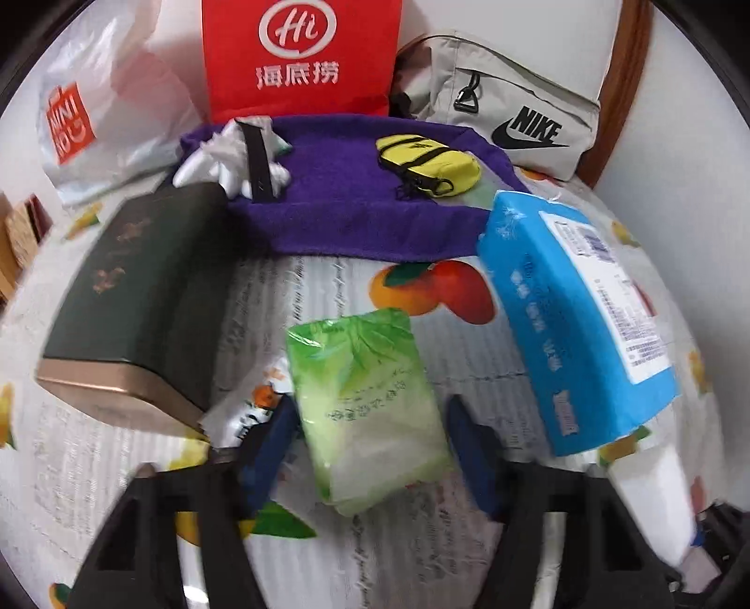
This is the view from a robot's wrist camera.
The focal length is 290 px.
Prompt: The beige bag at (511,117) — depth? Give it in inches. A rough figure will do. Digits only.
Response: 11

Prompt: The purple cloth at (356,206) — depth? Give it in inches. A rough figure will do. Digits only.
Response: 6

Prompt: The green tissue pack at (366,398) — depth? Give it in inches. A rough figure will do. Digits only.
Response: 4

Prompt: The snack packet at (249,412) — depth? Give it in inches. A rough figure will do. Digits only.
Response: 5

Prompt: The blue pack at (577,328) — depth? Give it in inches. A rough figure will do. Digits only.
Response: 4

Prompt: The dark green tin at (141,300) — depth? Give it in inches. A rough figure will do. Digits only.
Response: 3

